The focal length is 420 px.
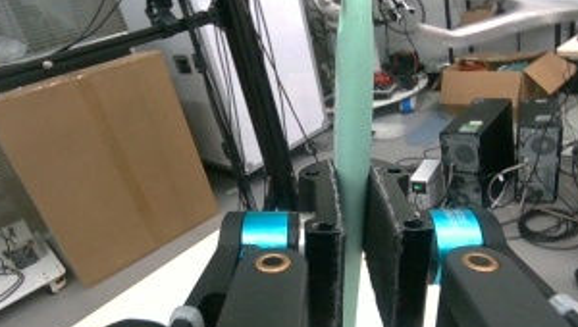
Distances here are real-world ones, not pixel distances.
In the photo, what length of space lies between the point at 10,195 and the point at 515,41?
331.1 cm

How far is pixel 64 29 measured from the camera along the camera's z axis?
2.529 meters

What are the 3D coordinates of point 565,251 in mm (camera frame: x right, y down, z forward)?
(1004, 318, 1458)

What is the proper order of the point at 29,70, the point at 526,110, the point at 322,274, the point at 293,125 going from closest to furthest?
the point at 322,274, the point at 29,70, the point at 526,110, the point at 293,125

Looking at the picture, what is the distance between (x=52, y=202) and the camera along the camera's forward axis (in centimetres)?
179.0

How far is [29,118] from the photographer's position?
1.700 m

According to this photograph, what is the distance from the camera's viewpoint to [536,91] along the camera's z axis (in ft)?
7.604

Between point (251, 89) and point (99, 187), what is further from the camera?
point (99, 187)

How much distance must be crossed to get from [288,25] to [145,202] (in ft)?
4.241

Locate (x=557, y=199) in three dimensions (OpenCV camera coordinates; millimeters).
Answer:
(1129, 149, 1699)

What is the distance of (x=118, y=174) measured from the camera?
6.316ft

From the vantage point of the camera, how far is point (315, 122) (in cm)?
276.6

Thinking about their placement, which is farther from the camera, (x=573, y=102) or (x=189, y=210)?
(x=573, y=102)

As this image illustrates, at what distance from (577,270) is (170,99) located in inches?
70.66

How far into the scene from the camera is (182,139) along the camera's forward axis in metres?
2.089

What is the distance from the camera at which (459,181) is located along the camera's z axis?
68.42 inches

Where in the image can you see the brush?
(351,143)

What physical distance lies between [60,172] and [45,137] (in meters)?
0.153
